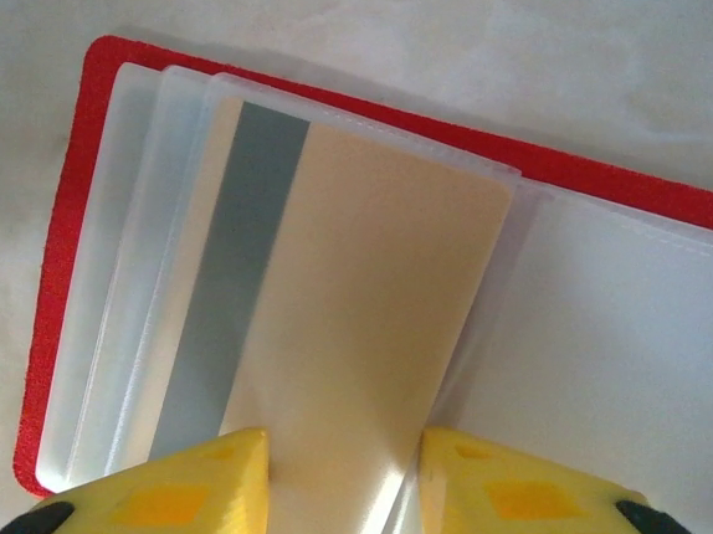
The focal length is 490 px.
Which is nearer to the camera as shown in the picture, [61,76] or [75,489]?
[75,489]

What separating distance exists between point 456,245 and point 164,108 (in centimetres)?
5.9

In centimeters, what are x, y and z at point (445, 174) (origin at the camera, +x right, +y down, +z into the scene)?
(1.4, -1.5, 8.0)

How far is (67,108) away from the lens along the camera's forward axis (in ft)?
0.351

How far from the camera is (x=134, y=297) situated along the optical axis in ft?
0.315

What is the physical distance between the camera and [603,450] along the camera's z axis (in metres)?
0.085

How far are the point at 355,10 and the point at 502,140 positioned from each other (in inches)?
1.50

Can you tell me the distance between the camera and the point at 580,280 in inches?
3.30

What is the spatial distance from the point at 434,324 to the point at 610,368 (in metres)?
0.031

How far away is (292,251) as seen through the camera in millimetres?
86

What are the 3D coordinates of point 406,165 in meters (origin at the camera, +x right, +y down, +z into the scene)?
(0.008, -0.017, 0.081)

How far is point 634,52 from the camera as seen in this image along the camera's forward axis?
0.085 m

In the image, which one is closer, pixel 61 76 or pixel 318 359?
pixel 318 359

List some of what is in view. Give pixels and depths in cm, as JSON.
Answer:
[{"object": "card holder", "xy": [51, 337], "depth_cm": 10.7}, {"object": "tan card", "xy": [355, 312], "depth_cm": 8.5}]

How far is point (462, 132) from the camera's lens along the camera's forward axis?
0.295 ft

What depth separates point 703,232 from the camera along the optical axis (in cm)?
8.4

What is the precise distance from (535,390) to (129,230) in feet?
0.270
